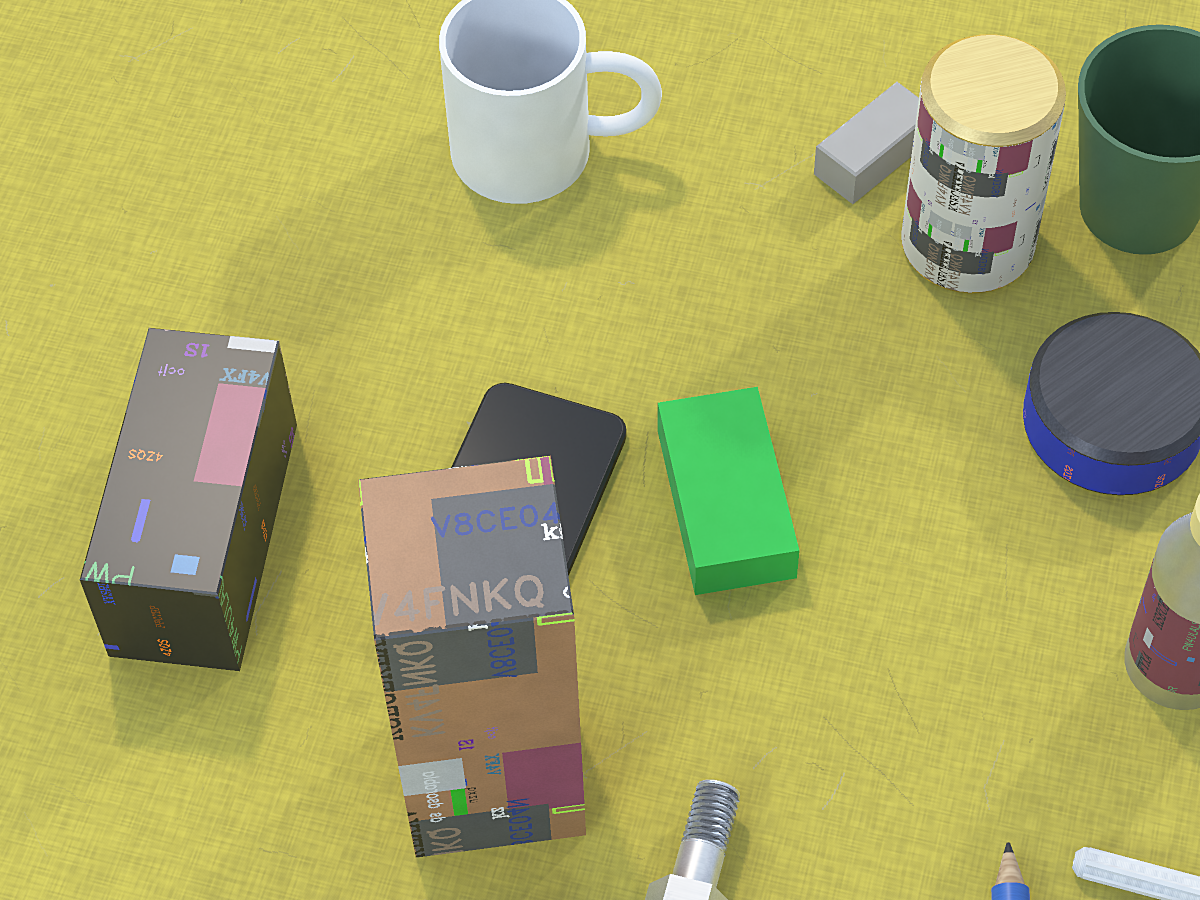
[request] How far does the camera sit from the cup at pixel (x=1148, y=118)? In feet, please.
[reply] 4.3 feet
[request] What's the length of the vector from the mug at pixel (x=535, y=122) to the box at pixel (x=477, y=652)? In feet, please.
[reply] 1.2 feet
[request] what is distance between the spot at pixel (x=912, y=539) and the cup at pixel (x=1148, y=118)
In feet, please.
[reply] 0.8 feet
[request] How far does the camera sit from the spot at pixel (x=912, y=539)? In feet, please.
[reply] 4.0 feet
[request] Of the spot at pixel (x=1106, y=106) and the box at pixel (x=477, y=652), which one is farther from the camera?
[reply] The spot at pixel (x=1106, y=106)
[request] If I'm looking through this camera, how far away is the mug at pixel (x=535, y=122)? In feet, please.
[reply] 4.2 feet
[request] please estimate depth for the spot at pixel (x=1009, y=374)
In feet, please.
[reply] 4.1 feet
[request] Depth ordering question: the spot at pixel (x=88, y=552) in front of the spot at pixel (x=328, y=185) relative to the camera? Reply YES or NO.
[reply] YES
